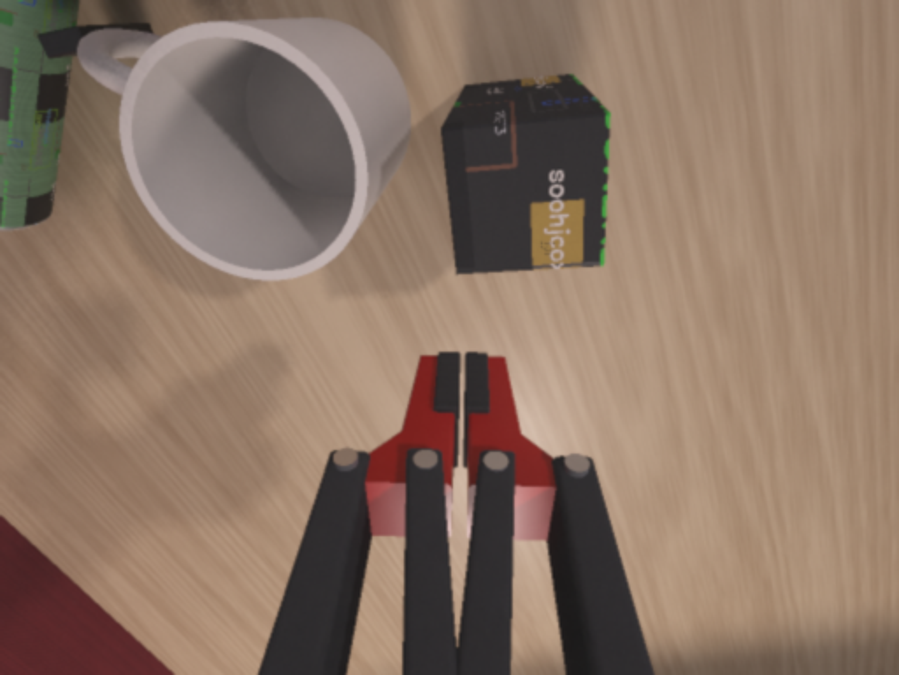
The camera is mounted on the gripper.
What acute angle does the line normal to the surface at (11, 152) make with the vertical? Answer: 52 degrees
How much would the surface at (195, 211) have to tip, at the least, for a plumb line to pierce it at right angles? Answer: 90 degrees
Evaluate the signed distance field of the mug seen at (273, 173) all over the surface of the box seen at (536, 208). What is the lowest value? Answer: 2.7 centimetres
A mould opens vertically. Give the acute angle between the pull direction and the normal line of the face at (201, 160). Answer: 90 degrees
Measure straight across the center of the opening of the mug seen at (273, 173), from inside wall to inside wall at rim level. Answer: 7.7 centimetres
